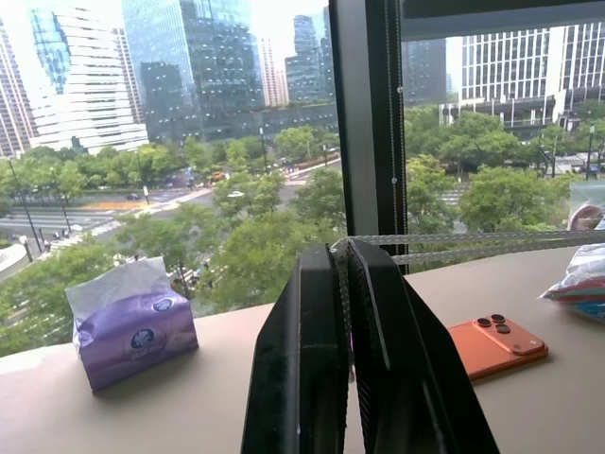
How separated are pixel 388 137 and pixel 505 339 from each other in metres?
0.54

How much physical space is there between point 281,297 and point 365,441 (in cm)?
3.3

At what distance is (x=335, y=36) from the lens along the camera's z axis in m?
0.81

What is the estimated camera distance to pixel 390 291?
0.232 feet

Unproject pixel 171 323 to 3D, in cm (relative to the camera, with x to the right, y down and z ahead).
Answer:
(-13.1, 9.4, 37.1)

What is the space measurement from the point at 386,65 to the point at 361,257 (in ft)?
2.41

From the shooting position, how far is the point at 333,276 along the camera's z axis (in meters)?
0.08

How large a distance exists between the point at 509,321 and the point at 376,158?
49.7 centimetres

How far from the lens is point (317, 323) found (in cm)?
6.4

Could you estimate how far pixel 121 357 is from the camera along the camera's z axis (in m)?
0.34

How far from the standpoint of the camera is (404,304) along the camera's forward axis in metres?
0.07

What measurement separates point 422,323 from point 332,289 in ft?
0.06

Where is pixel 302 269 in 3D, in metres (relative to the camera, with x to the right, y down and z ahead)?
(0.000, 0.009, 0.080)

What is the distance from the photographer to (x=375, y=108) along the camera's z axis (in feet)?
2.46

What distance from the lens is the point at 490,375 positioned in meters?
0.30

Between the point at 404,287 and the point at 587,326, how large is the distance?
0.37 m

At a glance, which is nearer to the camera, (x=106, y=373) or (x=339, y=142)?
(x=106, y=373)

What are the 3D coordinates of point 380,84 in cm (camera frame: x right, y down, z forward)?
(15.4, -28.5, 73.4)

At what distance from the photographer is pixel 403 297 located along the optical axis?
7.0 centimetres
